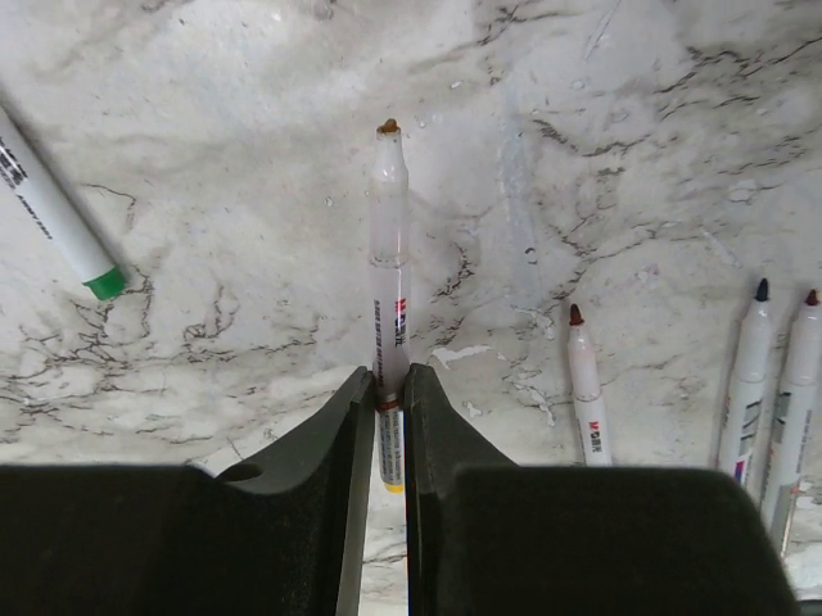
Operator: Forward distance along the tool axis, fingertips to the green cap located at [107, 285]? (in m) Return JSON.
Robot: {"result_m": 0.025}
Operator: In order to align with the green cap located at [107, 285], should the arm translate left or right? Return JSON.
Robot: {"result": "left"}
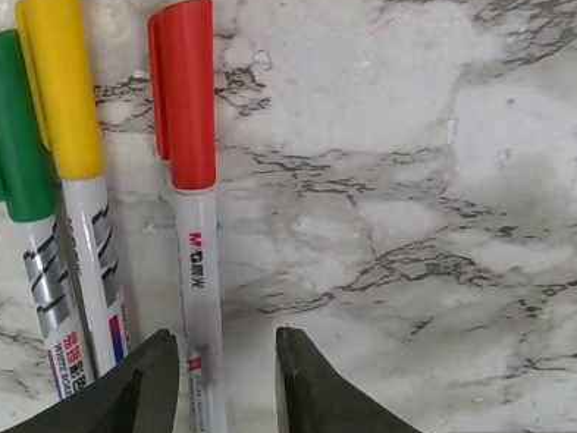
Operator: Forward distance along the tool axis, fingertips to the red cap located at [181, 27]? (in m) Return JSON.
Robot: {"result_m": 0.036}
